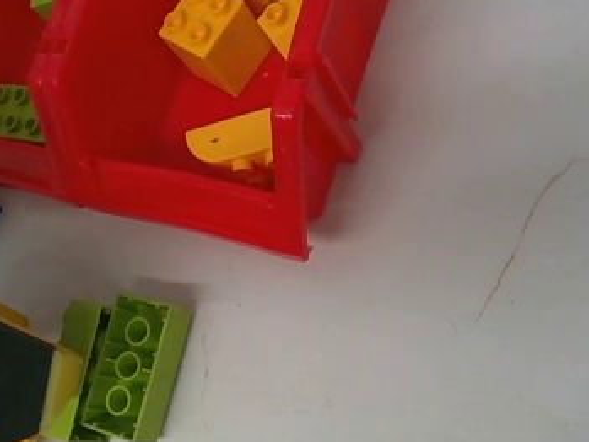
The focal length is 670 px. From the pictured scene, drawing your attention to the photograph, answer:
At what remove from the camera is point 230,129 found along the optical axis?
0.293m

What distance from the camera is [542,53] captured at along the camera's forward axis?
0.291 meters

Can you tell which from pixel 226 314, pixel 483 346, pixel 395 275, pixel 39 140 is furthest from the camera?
pixel 39 140

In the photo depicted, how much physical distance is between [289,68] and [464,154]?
0.092 meters

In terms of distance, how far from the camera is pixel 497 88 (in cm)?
29.4

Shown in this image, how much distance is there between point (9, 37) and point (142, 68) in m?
0.124

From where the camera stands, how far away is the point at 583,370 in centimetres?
24.8

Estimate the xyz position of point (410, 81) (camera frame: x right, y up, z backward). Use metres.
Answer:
(0.051, 0.062, -0.309)

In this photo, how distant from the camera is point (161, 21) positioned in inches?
13.02

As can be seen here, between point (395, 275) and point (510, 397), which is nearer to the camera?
point (510, 397)

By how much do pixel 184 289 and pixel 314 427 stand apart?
9.3 cm

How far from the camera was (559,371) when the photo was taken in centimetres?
25.0

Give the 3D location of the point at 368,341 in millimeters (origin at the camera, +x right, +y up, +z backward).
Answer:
(31, -51, -278)

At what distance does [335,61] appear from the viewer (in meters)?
0.281

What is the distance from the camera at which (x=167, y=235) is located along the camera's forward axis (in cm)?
33.0

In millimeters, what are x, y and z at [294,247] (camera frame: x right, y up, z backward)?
(0, -11, -268)

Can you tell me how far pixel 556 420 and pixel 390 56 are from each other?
172mm

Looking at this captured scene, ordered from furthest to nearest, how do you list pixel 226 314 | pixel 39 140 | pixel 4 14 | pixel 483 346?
pixel 4 14
pixel 39 140
pixel 226 314
pixel 483 346

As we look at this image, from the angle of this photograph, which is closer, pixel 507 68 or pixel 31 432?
pixel 31 432

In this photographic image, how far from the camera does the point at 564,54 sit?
0.288 m

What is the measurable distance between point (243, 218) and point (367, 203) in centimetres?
5.8

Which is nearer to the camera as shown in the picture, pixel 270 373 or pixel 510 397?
pixel 510 397

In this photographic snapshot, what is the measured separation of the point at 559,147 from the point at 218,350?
0.167m
